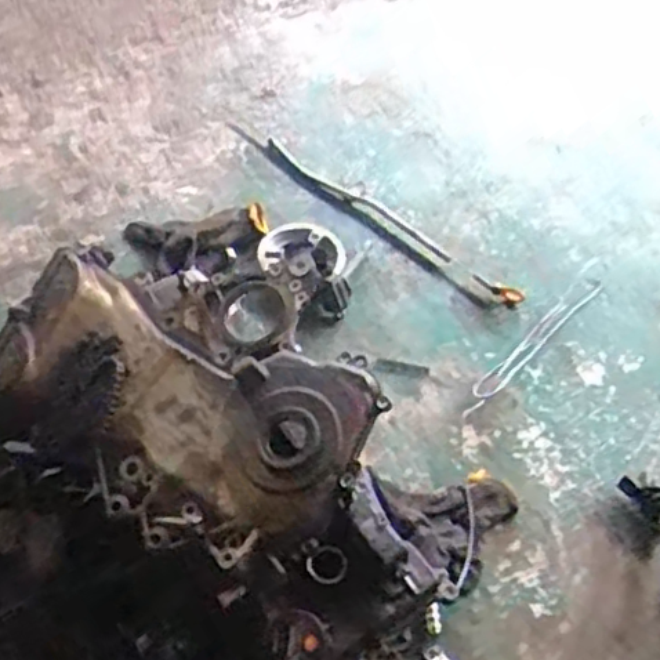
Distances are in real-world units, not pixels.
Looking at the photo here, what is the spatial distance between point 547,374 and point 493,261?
19.7cm

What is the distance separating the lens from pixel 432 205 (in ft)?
4.097

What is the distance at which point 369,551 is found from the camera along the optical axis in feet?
2.541

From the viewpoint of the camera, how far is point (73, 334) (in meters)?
0.885

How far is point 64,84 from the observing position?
139.2cm

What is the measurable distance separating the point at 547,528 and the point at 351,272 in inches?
16.53

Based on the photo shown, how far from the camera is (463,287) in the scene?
3.744ft

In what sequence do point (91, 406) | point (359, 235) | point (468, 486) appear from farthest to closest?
1. point (359, 235)
2. point (468, 486)
3. point (91, 406)

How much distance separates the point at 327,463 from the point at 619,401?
46.2cm

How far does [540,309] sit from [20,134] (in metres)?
0.834

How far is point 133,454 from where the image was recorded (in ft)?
2.713

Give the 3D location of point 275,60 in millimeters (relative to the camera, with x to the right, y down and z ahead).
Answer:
(-96, -477, 1483)

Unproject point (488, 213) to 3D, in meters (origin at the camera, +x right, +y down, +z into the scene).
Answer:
(0.231, -0.171, 1.245)

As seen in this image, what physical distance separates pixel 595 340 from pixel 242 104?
0.701 m

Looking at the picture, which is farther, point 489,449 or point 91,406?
point 489,449

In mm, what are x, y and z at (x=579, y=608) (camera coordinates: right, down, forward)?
(272, 303, 946)

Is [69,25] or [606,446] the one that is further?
[69,25]

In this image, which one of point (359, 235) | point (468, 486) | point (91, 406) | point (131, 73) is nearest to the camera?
point (91, 406)

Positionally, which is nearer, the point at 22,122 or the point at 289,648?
the point at 289,648

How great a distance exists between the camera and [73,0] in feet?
4.978

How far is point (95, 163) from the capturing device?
1.312 metres

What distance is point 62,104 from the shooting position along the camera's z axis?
54.13 inches

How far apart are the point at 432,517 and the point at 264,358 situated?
295 millimetres
